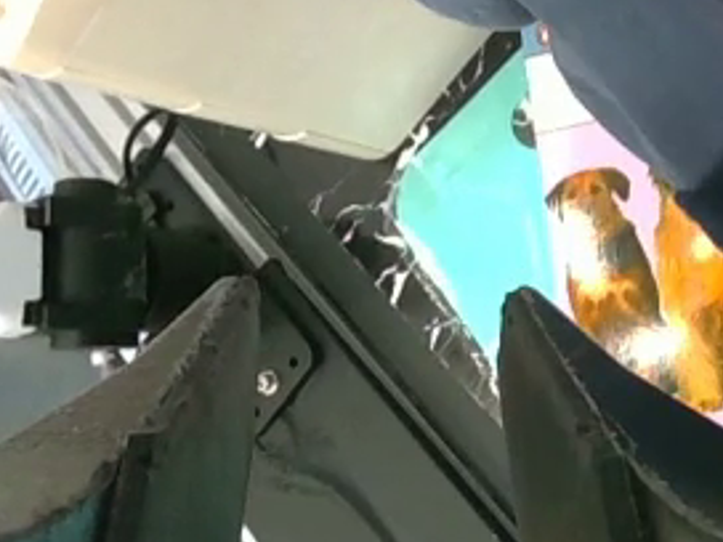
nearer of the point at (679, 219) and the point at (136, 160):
The point at (679, 219)
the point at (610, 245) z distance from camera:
49.8 centimeters
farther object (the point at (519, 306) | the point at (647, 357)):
The point at (647, 357)
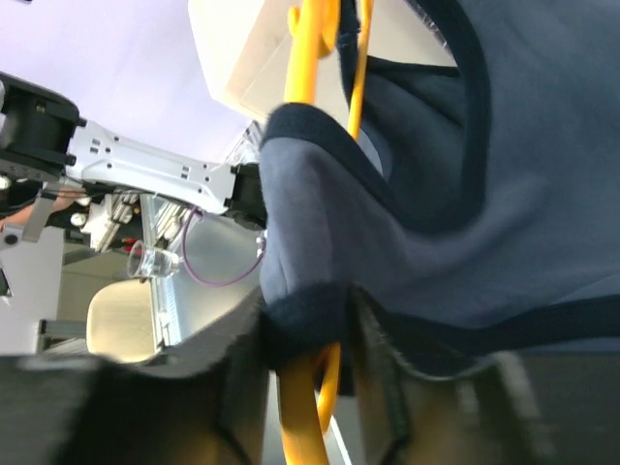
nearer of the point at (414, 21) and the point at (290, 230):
The point at (290, 230)
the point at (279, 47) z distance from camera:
36.5 centimeters
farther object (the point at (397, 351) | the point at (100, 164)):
The point at (100, 164)
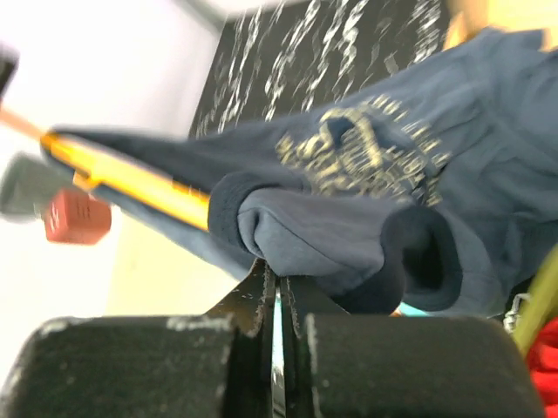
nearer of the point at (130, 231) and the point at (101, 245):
The point at (130, 231)
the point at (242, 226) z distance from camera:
13.2 centimeters
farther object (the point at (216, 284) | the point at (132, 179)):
The point at (216, 284)
